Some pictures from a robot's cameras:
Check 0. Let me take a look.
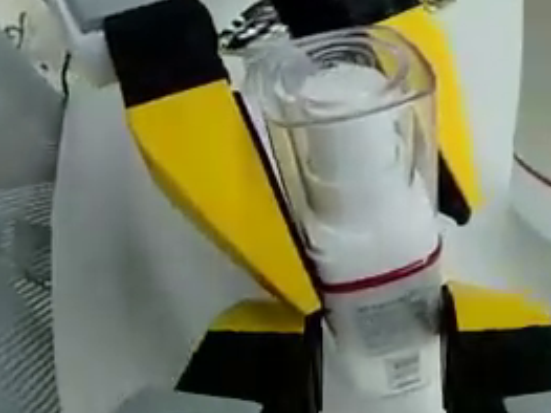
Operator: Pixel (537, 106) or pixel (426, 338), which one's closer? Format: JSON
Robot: {"result": "pixel (426, 338)"}
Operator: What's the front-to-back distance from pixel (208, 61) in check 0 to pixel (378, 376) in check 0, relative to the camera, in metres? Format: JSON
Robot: {"result_m": 0.025}
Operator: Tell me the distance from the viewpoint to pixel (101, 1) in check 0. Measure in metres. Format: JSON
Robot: {"result_m": 0.083}
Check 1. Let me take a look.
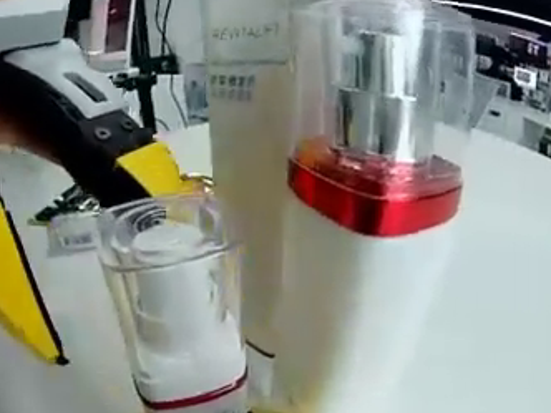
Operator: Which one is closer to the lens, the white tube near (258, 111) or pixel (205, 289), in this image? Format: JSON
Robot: {"result": "pixel (205, 289)"}
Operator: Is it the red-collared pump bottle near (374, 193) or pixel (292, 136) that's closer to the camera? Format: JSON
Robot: {"result": "red-collared pump bottle near (374, 193)"}
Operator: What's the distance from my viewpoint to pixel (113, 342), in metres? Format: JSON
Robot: {"result_m": 0.183}
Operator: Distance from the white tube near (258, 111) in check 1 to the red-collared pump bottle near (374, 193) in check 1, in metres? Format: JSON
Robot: {"result_m": 0.054}
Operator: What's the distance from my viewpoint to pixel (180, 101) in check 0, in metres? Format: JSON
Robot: {"result_m": 0.084}
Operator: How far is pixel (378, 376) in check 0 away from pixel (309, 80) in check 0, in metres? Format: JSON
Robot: {"result_m": 0.078}
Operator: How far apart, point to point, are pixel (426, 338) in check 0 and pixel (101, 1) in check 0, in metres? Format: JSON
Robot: {"result_m": 0.107}
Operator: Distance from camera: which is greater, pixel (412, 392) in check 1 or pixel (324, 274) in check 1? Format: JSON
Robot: {"result": "pixel (412, 392) in check 1"}
